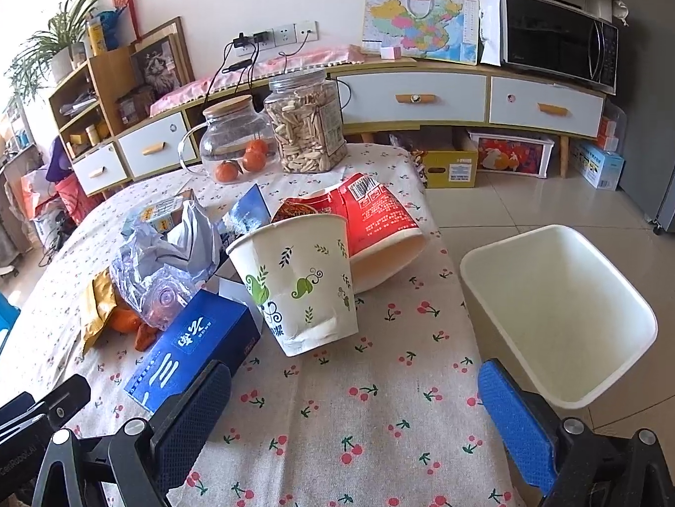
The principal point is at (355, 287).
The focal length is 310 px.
Question: With the camera at the origin and axes x right, y down, z forward, what are the coordinates of the paper cup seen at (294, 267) in centimetres?
Answer: (-3.8, -0.7, 18.4)

